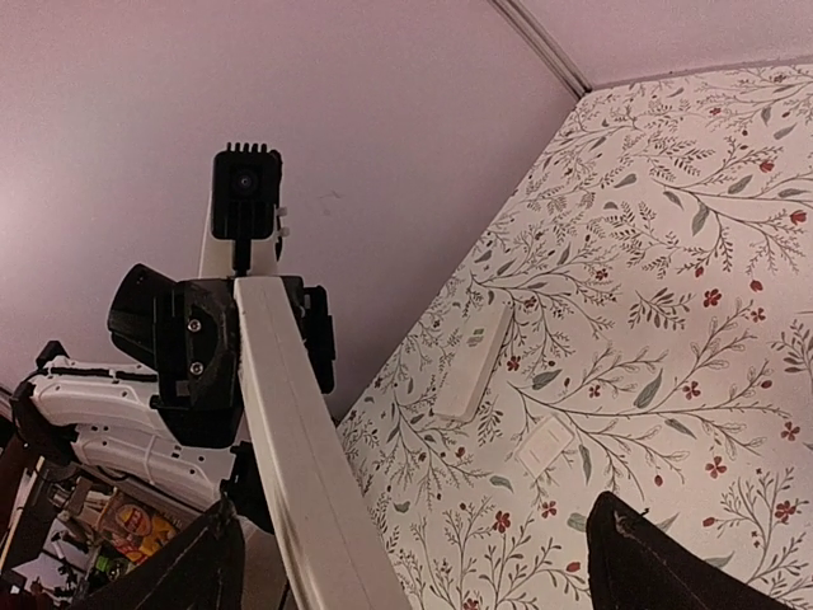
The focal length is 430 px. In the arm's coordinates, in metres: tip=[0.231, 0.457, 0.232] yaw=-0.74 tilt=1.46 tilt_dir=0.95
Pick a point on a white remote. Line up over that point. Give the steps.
White remote: at (484, 333)
Spot straight below the gripper: (686, 597)
Error right in the image ≈ -0.087 m
Error up in the image ≈ 0.321 m
Image right, in the arm's axes = (cos(yaw), sin(yaw)) = (cos(-0.74), sin(-0.74)) = (0.738, -0.674)
Image up, in the arm's axes = (-sin(yaw), cos(yaw)) = (0.674, 0.738)
Move = error right × image right + error up × image up = -0.087 × (0.738, -0.674) + 0.321 × (0.674, 0.738) = (0.152, 0.296) m
New position = tip + move = (0.231, 0.457) + (0.152, 0.296) = (0.383, 0.753) m
Distance to move = √(0.152² + 0.296²) = 0.333 m
Lined up before the move (within 0.02 m)? 0.333 ≥ 0.02, so no
